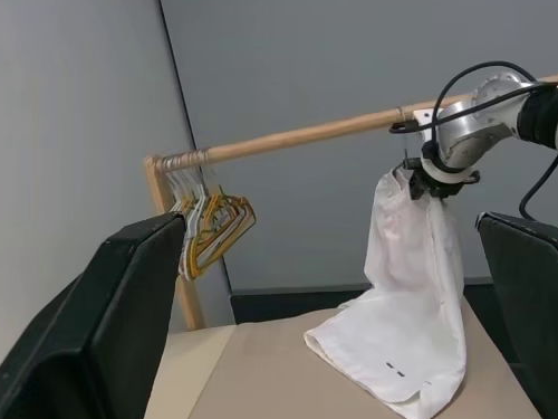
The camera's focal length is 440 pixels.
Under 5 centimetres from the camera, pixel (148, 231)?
nope
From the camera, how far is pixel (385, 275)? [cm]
I'd say 71.3 centimetres.
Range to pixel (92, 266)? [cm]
Its depth is about 7.4 centimetres.
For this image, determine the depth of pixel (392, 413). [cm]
Depth: 46.7 centimetres.
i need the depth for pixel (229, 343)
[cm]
Somewhere near 72.5 centimetres.
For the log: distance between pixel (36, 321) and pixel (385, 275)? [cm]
68.7 centimetres or so.
